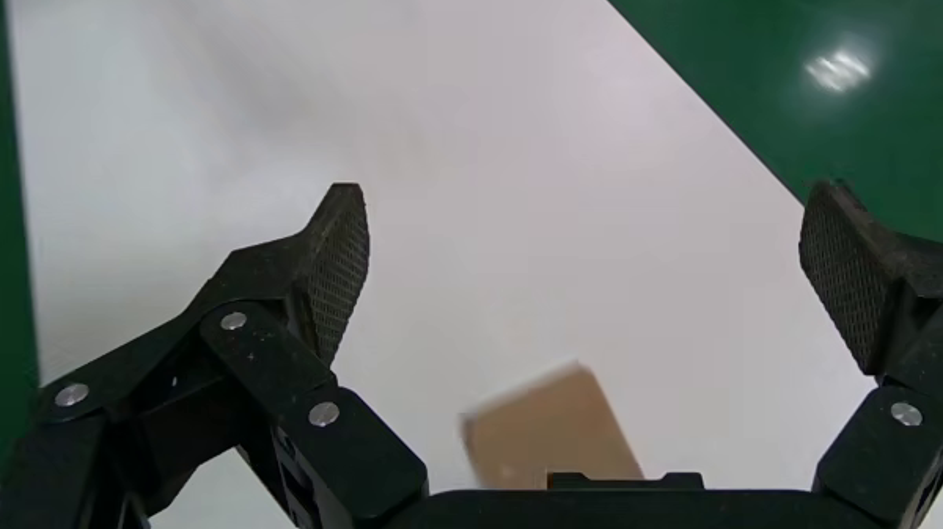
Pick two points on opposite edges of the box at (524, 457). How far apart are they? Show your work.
Physical size: about 5.0 cm
Edges: (476, 480), (613, 417)
Size in the image = sqrt((613 - 476)^2 + (480 - 417)^2) = 151 px
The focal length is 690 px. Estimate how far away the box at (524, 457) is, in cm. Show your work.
Depth = focal length * physical size / size in the image = 690 * 5.0 / 151 = 22.8 cm
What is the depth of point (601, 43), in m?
0.649
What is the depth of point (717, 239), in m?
0.519
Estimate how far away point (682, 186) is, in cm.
55.1
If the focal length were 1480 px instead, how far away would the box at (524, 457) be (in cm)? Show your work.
Depth = focal length * physical size / size in the image = 1480 * 5.0 / 151 = 49.0 cm
